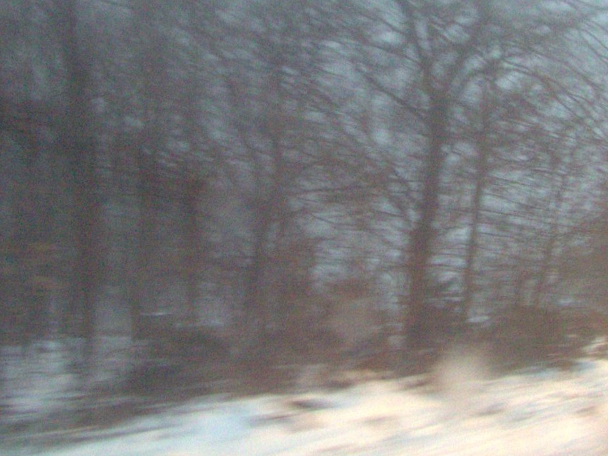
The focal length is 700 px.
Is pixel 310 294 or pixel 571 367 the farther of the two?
pixel 571 367

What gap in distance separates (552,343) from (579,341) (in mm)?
662

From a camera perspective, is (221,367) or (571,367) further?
(571,367)

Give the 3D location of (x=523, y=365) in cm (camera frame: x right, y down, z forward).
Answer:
(331, 201, 1067)

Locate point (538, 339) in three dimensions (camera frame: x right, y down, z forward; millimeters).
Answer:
(3796, 1749, 11488)

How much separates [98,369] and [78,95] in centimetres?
283

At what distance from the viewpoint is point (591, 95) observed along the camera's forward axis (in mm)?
15092

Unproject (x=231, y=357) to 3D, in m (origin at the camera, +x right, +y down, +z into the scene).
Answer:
(-0.79, 1.34, 7.39)

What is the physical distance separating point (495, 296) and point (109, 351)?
6.22 m

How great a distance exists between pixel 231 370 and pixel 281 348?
620 mm

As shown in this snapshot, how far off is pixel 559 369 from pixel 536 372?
0.30 metres

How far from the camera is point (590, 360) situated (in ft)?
32.3

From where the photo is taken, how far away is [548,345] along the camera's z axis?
37.1 ft

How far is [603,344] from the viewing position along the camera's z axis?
10182mm

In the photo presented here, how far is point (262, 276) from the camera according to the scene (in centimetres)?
893

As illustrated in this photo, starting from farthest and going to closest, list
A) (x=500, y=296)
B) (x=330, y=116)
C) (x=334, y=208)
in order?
(x=500, y=296), (x=330, y=116), (x=334, y=208)

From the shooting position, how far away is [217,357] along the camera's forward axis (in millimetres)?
6923

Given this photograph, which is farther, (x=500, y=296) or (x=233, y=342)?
(x=500, y=296)

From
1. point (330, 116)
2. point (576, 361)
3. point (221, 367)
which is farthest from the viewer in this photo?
point (576, 361)

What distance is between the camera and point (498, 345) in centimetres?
1277

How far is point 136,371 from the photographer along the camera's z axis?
6.99 meters

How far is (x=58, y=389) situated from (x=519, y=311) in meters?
8.21

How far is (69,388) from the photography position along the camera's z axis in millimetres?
12078
